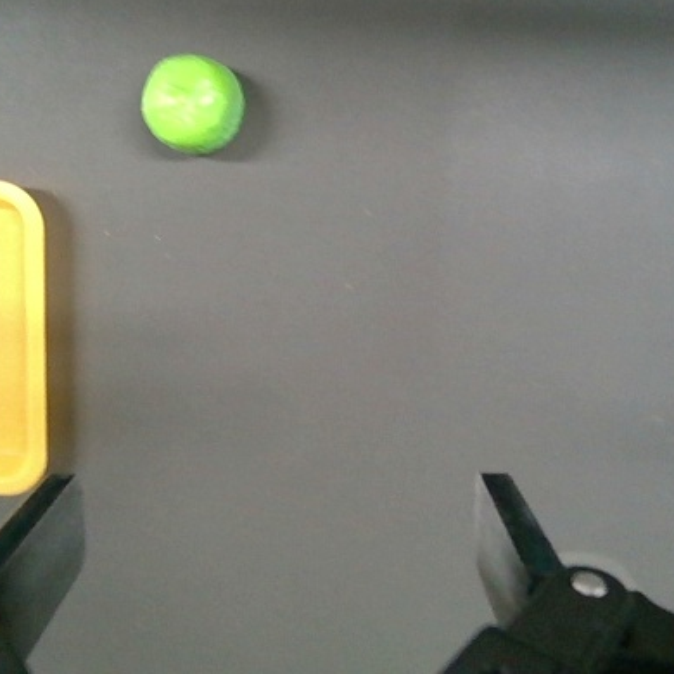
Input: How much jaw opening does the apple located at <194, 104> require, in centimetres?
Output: My estimate is 7.8 centimetres.
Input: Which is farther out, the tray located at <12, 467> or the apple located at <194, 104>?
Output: I think the tray.
